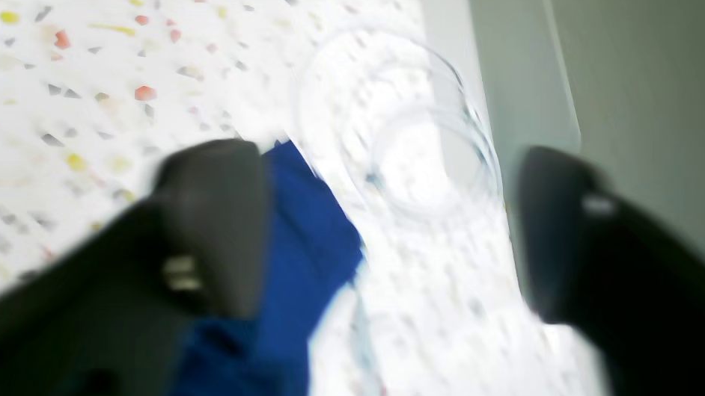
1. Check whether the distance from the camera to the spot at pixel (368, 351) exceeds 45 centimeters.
No
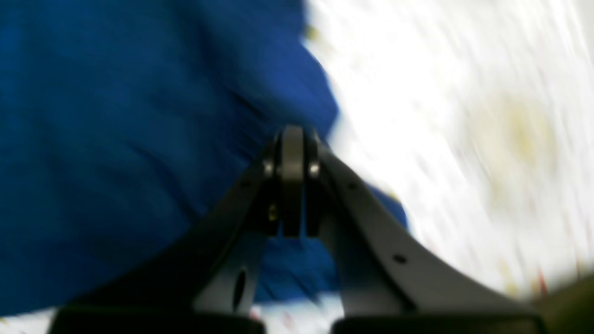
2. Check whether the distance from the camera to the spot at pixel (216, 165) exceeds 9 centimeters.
Yes
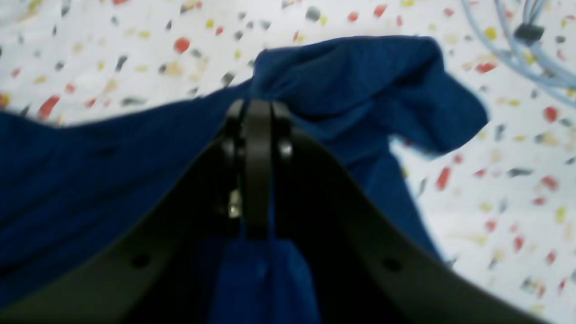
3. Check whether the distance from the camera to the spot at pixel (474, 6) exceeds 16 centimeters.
Yes
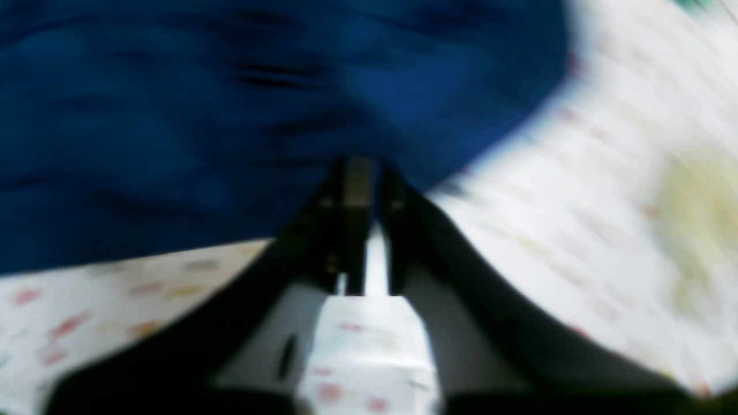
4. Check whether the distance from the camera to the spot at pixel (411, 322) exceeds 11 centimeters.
Yes
